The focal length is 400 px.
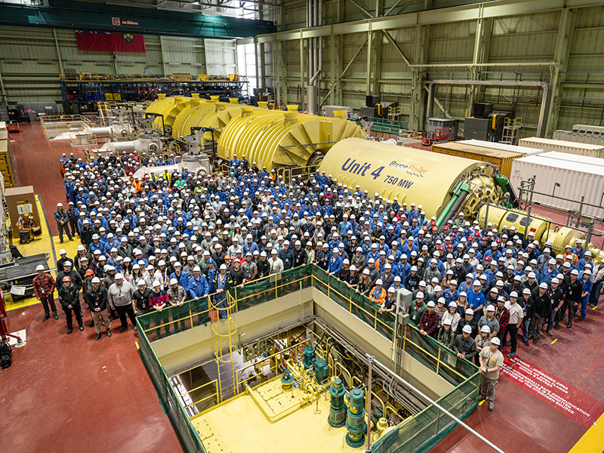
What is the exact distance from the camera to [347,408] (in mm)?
8327

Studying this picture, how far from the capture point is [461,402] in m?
6.66

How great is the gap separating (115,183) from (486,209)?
14.5 m

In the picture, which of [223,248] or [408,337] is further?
[223,248]

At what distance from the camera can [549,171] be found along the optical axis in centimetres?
1748

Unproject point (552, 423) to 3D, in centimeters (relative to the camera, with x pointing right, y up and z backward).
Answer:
(453, -358, -698)

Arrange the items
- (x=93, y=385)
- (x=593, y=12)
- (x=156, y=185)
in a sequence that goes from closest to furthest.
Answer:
(x=93, y=385), (x=156, y=185), (x=593, y=12)

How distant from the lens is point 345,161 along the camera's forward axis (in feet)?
61.0

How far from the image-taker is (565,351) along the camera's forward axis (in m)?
8.85

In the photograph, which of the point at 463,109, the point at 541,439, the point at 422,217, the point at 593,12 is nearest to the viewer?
the point at 541,439

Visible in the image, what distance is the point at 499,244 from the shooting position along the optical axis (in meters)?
11.3

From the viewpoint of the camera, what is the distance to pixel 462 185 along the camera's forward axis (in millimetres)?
14009

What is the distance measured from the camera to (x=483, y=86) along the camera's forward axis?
1201 inches

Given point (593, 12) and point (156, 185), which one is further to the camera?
point (593, 12)

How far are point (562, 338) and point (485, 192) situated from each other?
662cm

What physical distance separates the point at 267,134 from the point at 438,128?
1612 cm

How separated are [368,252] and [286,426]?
4845 mm

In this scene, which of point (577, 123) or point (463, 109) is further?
point (463, 109)

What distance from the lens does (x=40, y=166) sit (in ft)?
88.0

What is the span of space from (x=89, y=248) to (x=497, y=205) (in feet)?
44.3

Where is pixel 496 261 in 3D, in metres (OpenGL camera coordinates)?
(5.20, -0.94, -10.42)

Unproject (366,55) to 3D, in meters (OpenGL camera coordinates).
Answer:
(6.54, 17.19, -40.12)

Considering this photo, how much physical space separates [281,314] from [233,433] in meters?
3.47
